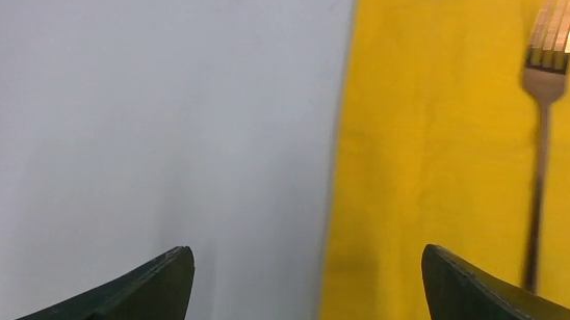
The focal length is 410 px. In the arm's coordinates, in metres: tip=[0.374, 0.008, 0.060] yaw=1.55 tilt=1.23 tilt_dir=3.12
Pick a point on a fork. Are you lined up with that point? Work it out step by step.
Fork: pixel (554, 33)
Where the gripper would land if lowered straight down: (307, 279)
Gap right in the picture ≈ 0.137 m
Gap up in the picture ≈ 0.132 m
Picture right, in the arm's axes = (cos(yaw), sin(yaw)) = (cos(1.55), sin(1.55)) = (0.021, 1.000)
Picture up, in the arm's axes = (-sin(yaw), cos(yaw)) = (-1.000, 0.021)
Move = gap right × picture right + gap up × picture up = 0.137 × (0.021, 1.000) + 0.132 × (-1.000, 0.021) = (-0.129, 0.140) m
Goal = tip + move = (0.374, 0.008) + (-0.129, 0.140) = (0.245, 0.148) m
Distance to move = √((-0.129)² + 0.140²) = 0.190 m
Lined up (within 0.02 m)? 0.190 ≥ 0.02, so no
